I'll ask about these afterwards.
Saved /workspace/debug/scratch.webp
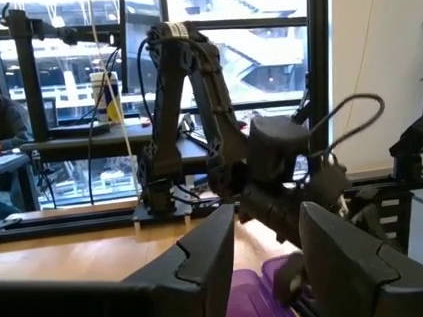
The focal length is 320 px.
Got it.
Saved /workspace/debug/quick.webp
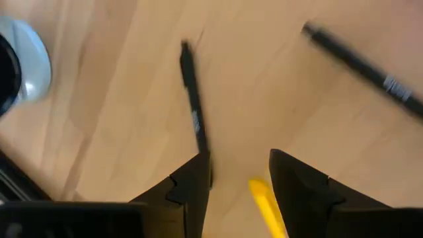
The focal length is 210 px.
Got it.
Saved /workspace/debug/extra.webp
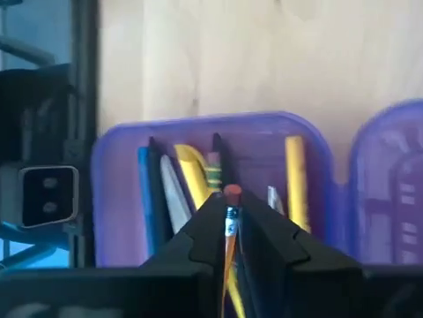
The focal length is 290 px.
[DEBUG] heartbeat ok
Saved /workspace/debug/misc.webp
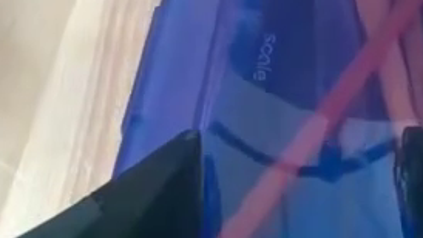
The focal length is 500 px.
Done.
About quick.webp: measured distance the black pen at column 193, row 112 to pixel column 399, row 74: 16 centimetres
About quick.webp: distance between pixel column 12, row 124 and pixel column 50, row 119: 10 centimetres
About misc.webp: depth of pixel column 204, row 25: 18 centimetres
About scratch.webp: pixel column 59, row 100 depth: 315 centimetres
